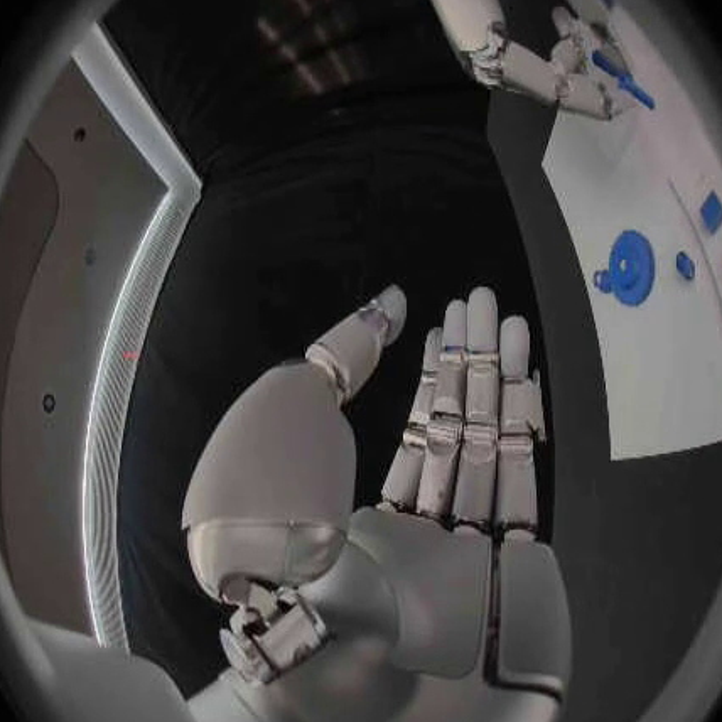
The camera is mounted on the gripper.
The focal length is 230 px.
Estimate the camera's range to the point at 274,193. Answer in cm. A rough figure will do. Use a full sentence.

The distance between the lens and the point at 274,193 is 104 cm.

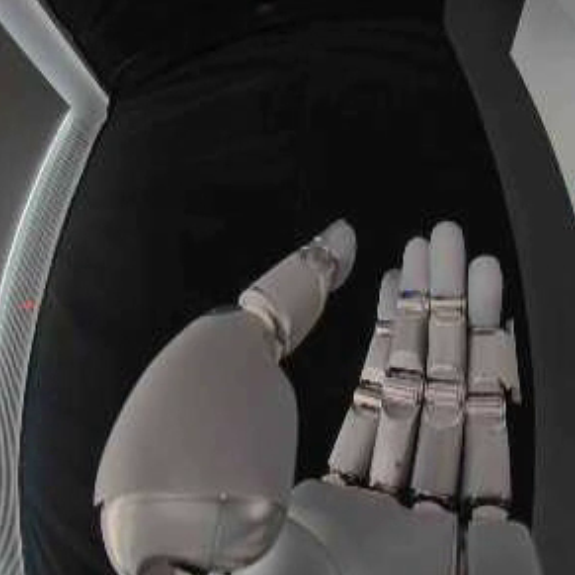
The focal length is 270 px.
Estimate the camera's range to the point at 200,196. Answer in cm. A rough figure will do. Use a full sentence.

The distance between the lens and the point at 200,196 is 89 cm.

